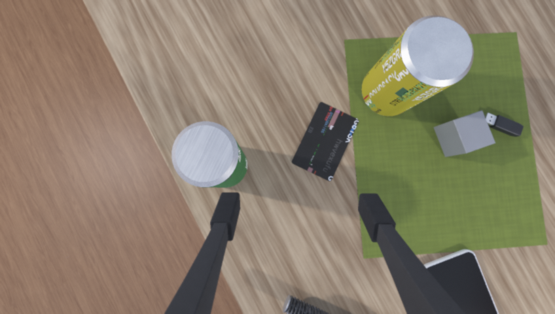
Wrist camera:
Depth estimate for the block located at 464,134, please.
=> 34.9 cm.
How far do you reckon pixel 204,211 is from the can located at 209,156?
=> 14.7 cm.
Straight-line distance, the card located at 325,141 to the block located at 464,134?
=> 15.4 cm.
Which of the USB stick located at 504,125 and the can located at 209,156 is the camera farther from?
=> The USB stick.
What's the depth to the card located at 325,141?
=> 38.4 cm.
